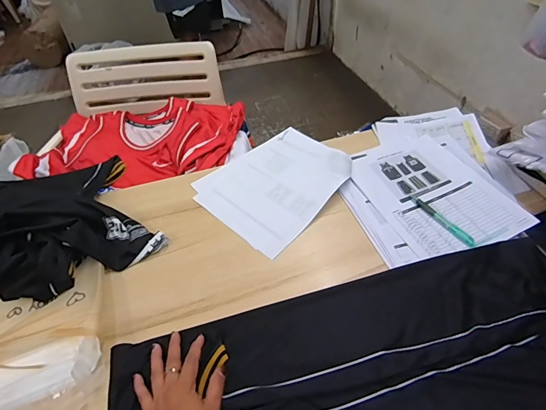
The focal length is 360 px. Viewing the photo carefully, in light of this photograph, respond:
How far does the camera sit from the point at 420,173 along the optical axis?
0.72 metres

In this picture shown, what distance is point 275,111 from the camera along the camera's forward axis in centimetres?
234.0

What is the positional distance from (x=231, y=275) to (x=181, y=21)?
69.02 inches

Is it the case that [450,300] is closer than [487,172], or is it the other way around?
[450,300]

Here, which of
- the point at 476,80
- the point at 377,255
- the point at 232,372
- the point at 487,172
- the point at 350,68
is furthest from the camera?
the point at 350,68

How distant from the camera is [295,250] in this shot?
620 mm

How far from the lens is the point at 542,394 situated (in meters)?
0.45

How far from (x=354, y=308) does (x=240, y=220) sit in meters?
0.26

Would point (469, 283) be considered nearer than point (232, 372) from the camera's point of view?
No

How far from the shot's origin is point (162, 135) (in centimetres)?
97.0

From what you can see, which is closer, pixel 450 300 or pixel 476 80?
pixel 450 300

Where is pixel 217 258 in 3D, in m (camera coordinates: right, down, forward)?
(-0.095, 0.092, 0.621)

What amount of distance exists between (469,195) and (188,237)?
519mm

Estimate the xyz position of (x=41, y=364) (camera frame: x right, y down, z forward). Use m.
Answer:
(-0.325, 0.223, 0.505)

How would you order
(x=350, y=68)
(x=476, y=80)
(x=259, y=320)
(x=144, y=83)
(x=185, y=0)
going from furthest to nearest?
1. (x=350, y=68)
2. (x=185, y=0)
3. (x=476, y=80)
4. (x=144, y=83)
5. (x=259, y=320)

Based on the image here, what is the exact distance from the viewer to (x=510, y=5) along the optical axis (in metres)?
1.26

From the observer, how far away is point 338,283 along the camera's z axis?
57.5 cm

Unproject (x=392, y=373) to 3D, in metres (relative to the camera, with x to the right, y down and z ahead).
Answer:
(0.158, 0.222, 0.482)

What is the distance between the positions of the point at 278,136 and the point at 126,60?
1.762 feet

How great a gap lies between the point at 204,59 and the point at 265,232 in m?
0.61

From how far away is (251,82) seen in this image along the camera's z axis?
244.1cm

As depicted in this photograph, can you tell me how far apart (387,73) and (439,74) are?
0.49 m

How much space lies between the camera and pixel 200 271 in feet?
1.99
